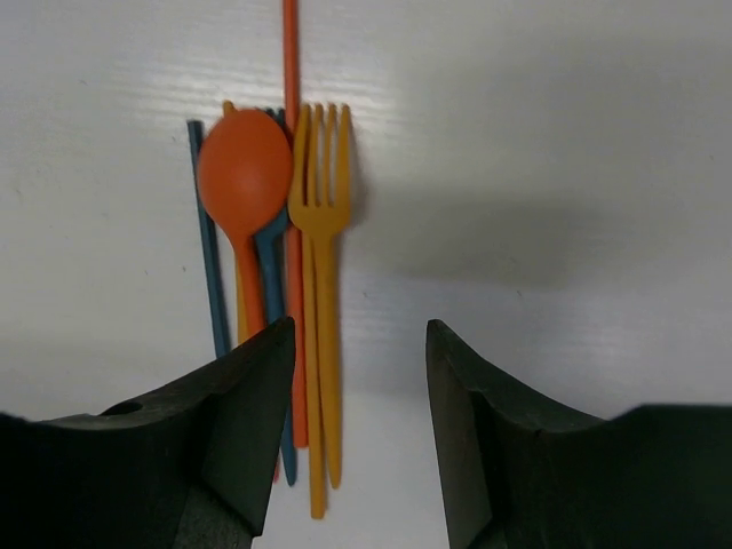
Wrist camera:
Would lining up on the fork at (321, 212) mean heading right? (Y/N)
N.
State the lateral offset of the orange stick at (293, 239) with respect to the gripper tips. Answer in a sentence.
Relative to the jaws, the side-to-side position of the orange stick at (293, 239) is 0.027 meters left.
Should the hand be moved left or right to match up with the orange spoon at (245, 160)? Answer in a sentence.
To bring the tool in line with the orange spoon at (245, 160), nudge it left.
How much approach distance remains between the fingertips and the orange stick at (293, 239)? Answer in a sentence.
Projected onto the approach axis, the distance from the fingertips to the orange stick at (293, 239) comes to 0.042 meters.
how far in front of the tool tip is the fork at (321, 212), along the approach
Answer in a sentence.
For the fingertips to be even with the fork at (321, 212), the arm must advance 0.041 meters.
